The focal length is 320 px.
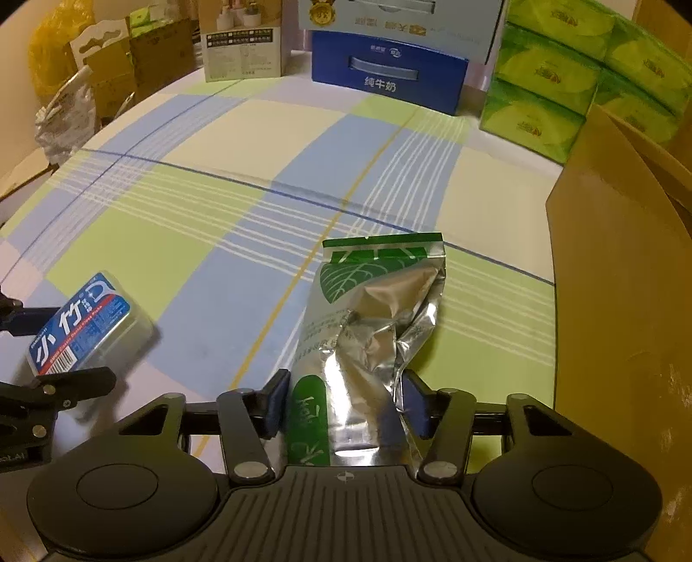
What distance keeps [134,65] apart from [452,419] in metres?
1.221

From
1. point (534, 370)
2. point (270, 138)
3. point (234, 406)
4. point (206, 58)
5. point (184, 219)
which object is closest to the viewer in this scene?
point (234, 406)

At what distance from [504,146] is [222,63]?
0.437 m

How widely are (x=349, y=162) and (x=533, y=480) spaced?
29.1cm

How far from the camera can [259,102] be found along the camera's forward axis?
36.1cm

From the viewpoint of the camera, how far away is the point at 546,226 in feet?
0.858

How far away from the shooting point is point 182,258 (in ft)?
0.698

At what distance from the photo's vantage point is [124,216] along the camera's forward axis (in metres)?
0.235

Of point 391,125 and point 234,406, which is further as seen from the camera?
point 391,125

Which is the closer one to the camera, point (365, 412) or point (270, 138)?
point (365, 412)

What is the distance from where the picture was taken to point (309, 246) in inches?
8.89

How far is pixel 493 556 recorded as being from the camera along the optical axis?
33mm

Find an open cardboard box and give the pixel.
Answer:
[627,303]

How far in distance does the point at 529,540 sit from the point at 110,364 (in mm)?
200

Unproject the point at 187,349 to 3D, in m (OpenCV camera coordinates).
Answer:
(-0.093, 0.030, 0.174)

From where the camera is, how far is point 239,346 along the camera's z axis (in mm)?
179

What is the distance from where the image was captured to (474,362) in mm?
183

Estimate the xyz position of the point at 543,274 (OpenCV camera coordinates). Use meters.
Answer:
(0.161, -0.020, 0.227)
